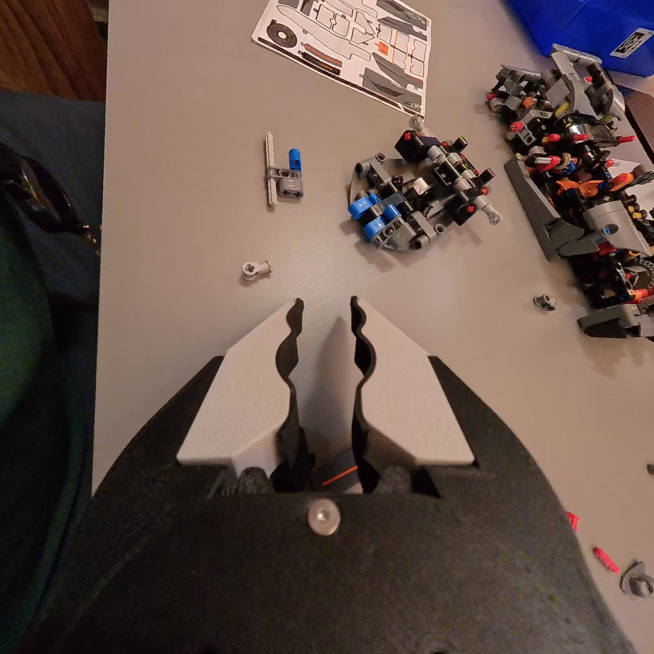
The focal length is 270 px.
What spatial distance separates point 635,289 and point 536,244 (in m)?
0.09

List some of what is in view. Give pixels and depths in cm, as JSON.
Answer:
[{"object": "blue pin", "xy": [295, 159], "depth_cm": 17.7}, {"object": "grey table", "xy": [177, 247], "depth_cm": 14.7}, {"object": "large partly built car", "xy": [580, 198], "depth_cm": 22.8}, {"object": "blue box", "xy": [584, 25], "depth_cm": 31.8}, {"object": "small light-grey connector", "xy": [255, 269], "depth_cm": 15.0}, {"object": "sticker sheet", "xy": [346, 46], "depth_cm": 23.8}]

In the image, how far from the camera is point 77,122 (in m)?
0.23

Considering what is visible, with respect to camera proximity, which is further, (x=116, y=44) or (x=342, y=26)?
(x=342, y=26)

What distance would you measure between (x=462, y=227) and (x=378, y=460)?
0.21 metres

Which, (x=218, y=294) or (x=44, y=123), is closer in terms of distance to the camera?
(x=218, y=294)

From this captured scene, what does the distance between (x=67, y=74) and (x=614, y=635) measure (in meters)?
0.73

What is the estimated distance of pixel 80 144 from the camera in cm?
22.3

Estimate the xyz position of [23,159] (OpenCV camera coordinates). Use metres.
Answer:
(-0.117, -0.064, 0.105)

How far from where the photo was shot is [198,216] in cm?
15.5

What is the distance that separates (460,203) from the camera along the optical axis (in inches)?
7.25

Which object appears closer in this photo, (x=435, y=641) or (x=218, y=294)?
(x=435, y=641)

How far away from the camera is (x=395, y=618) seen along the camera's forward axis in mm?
39

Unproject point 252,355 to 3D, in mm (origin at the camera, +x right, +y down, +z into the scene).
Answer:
(-25, 10, 93)

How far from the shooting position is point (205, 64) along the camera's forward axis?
0.19 metres

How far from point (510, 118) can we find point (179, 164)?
31.2cm

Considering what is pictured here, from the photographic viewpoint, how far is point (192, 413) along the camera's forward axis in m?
0.07

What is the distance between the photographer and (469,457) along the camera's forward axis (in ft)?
0.21
